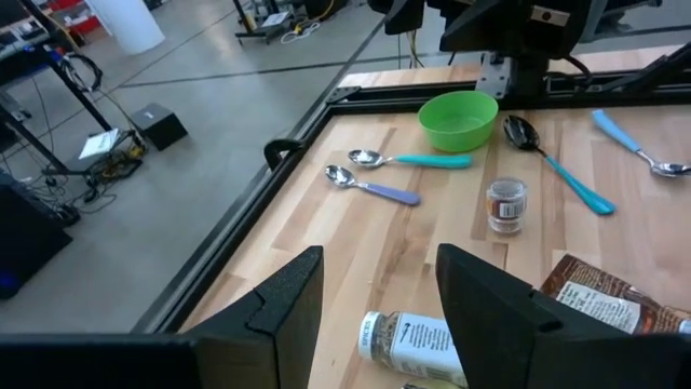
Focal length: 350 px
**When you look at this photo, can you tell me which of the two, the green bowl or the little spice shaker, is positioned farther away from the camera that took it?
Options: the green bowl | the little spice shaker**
the green bowl

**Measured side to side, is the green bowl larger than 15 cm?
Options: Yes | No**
No

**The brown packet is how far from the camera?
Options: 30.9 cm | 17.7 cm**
30.9 cm

